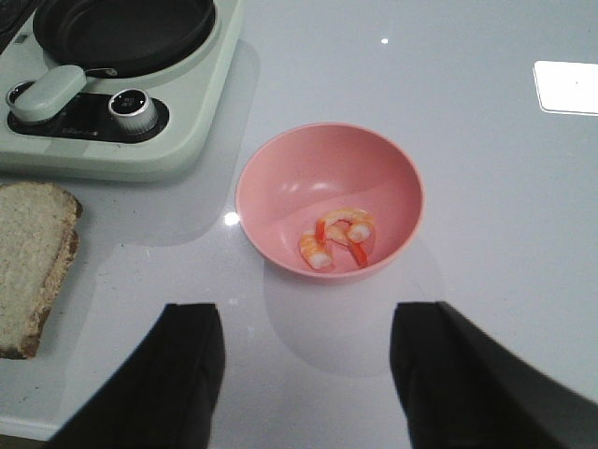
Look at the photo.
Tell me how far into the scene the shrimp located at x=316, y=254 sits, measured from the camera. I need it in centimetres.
Close to 35.1 centimetres.

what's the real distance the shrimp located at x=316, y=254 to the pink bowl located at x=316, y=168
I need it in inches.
Best guess: 2.8 inches.

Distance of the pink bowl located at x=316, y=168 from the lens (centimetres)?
It's roughly 37.4 centimetres from the lens.

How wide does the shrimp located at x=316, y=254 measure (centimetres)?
About 1.9 centimetres across.

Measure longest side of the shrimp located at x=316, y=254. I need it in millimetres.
I make the shrimp located at x=316, y=254 about 31 millimetres.

